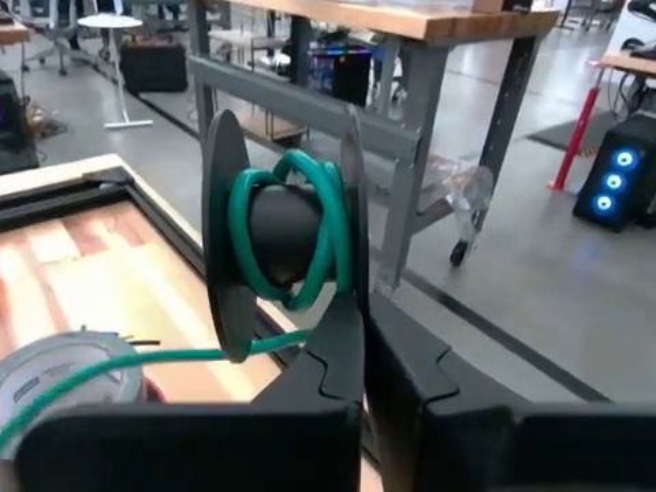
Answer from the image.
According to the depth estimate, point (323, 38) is 3.7 m from the camera.
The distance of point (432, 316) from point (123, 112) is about 2.8 m.
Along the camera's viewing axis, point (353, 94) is 3.6 m out.
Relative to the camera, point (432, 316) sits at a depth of 1.7 m.
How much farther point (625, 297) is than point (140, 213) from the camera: 1.3 m.
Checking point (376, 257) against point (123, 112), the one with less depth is point (376, 257).
